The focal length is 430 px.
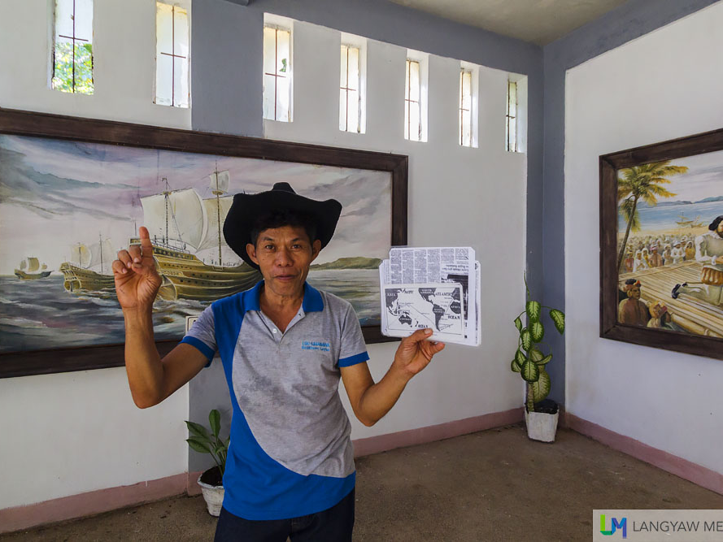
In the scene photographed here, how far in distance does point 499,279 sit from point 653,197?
1345 mm

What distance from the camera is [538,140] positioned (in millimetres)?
4284

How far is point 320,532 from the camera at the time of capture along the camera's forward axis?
50.8 inches

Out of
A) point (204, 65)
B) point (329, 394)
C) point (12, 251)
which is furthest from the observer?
point (204, 65)

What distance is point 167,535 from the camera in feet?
8.05

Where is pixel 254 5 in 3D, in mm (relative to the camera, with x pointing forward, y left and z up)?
(2981, 742, 1849)

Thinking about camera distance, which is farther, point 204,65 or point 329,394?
point 204,65

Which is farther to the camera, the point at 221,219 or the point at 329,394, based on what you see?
the point at 221,219

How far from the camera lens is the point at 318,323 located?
1363 mm

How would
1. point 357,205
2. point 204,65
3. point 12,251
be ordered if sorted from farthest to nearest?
point 357,205 > point 204,65 > point 12,251

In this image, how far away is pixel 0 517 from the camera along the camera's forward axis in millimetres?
2399

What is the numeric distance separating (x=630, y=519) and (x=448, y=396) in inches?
59.2

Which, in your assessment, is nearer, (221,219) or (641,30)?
(221,219)

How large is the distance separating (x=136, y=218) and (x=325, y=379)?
198cm

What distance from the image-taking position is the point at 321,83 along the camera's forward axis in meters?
3.26

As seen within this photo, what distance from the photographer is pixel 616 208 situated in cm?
362

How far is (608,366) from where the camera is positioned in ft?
12.3

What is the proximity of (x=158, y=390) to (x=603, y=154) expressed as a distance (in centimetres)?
388

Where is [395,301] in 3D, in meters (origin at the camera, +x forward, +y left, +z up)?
(1.40, -0.11, -0.10)

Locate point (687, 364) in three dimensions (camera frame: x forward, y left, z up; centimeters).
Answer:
(321, -236, -68)

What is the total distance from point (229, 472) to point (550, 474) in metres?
2.77

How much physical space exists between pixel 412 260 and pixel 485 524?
2.09 m

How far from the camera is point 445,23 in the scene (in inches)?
149
